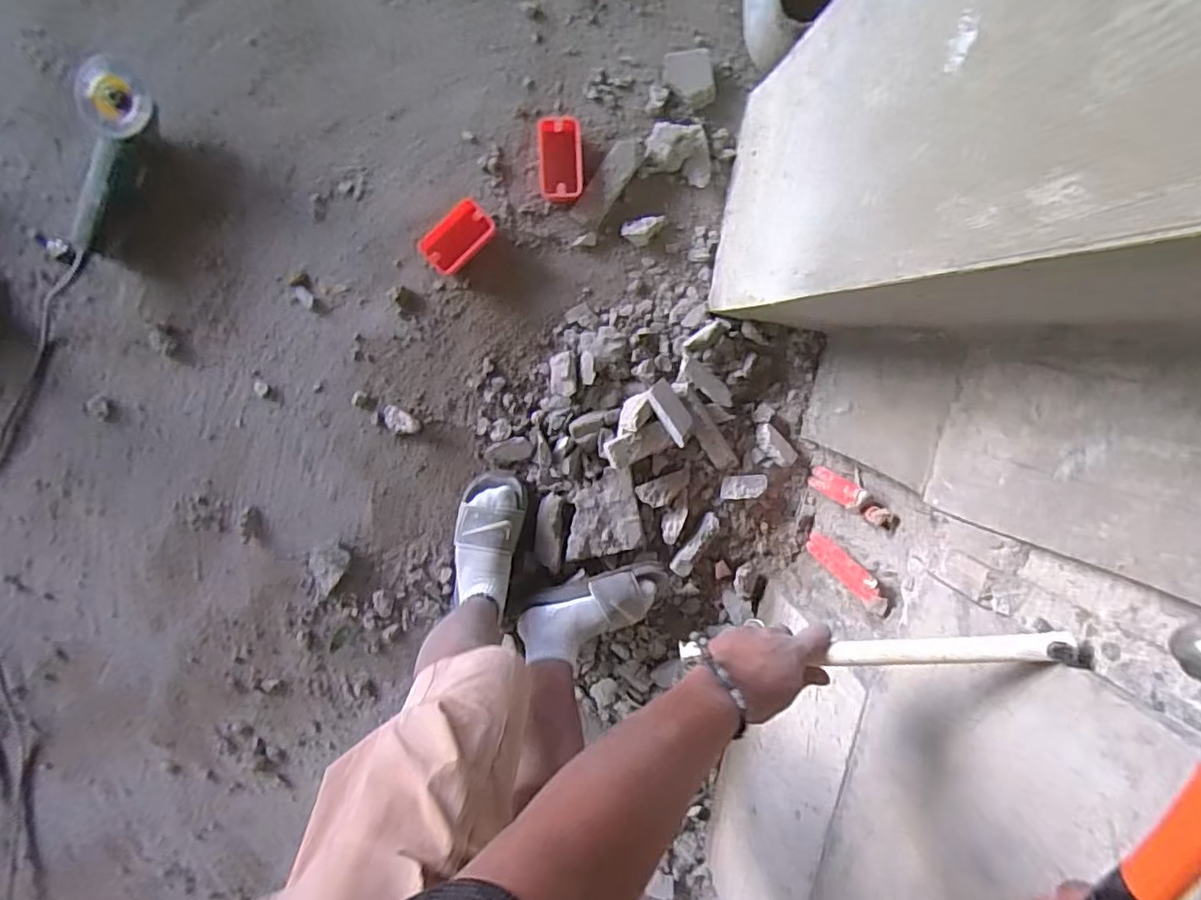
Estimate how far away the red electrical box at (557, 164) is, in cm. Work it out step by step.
Endpoints: (558, 116), (561, 203)
Real size: about 13.2 cm
Size in the image = sqrt((561 - 558)^2 + (203 - 116)^2) = 87 px
Focal length: about 610 px
Distance = focal length * real size / size in the image = 610 * 13.2 / 87 = 92.6 cm
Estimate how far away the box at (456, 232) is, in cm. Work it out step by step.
Endpoints: (429, 265), (484, 210)
Real size: about 11.7 cm
Size in the image = sqrt((484 - 429)^2 + (265 - 210)^2) = 78 px
Distance = focal length * real size / size in the image = 610 * 11.7 / 78 = 91.5 cm
